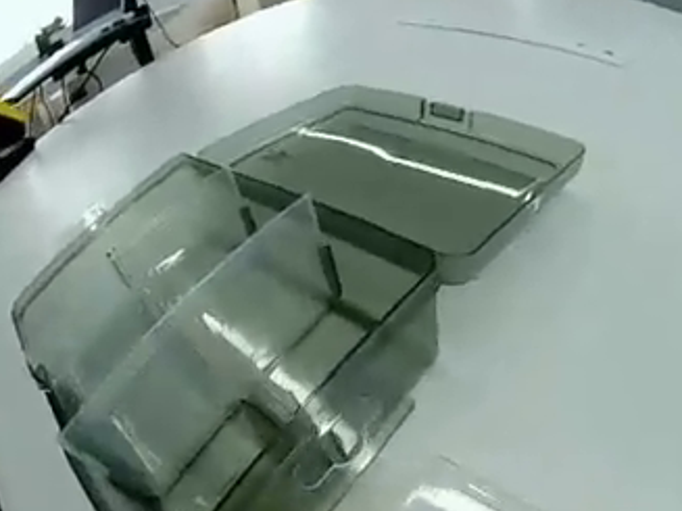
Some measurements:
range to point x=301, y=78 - 40.9cm.
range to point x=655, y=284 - 15.4cm.
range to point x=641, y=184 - 20.6cm.
